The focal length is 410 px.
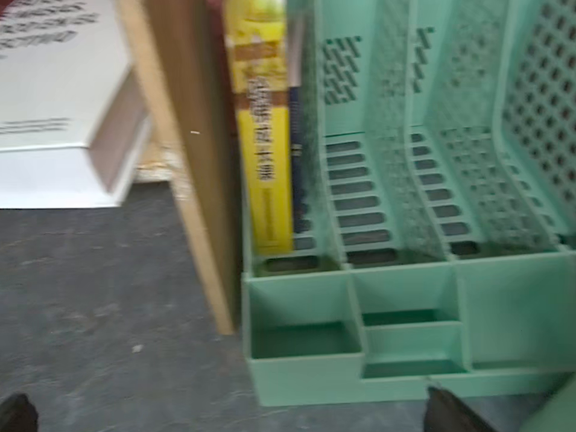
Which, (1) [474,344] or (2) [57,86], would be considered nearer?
(2) [57,86]

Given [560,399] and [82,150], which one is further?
[560,399]

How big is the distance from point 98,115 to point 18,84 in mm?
83

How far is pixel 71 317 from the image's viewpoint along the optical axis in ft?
1.392

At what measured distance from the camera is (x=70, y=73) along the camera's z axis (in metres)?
0.240

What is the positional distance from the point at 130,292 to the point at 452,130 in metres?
0.418

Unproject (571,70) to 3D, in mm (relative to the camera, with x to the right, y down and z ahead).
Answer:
(270, -134, 438)

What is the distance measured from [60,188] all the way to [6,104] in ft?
0.216

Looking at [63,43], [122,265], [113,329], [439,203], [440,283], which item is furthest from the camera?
[439,203]

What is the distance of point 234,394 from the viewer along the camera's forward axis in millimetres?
375

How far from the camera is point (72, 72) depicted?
0.788ft

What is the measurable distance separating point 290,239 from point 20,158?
0.280 metres

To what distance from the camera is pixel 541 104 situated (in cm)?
48.6

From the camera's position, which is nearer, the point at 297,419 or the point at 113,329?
the point at 297,419

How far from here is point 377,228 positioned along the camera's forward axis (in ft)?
1.568

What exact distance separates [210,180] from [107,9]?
0.154 m

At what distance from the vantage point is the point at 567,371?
0.344 metres

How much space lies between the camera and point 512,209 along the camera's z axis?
16.40 inches

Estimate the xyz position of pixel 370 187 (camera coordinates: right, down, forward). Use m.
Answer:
(0.096, -0.035, 0.520)

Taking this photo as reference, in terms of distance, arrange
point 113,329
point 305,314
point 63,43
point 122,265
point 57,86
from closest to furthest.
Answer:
1. point 57,86
2. point 63,43
3. point 305,314
4. point 113,329
5. point 122,265

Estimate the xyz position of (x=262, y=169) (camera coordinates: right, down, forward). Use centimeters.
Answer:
(-2.5, -4.0, 36.1)

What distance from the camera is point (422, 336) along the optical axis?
34.5cm

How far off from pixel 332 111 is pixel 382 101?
7.2cm
